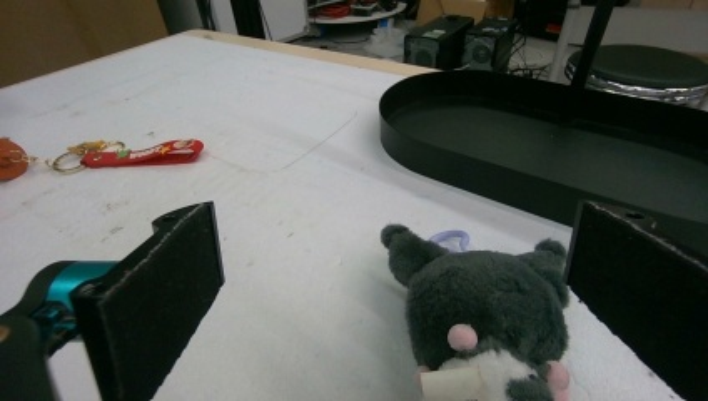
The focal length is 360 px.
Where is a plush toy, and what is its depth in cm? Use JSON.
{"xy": [488, 296], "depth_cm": 13.5}
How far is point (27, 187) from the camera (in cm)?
30.4
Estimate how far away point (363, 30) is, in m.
2.427
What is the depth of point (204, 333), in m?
0.189
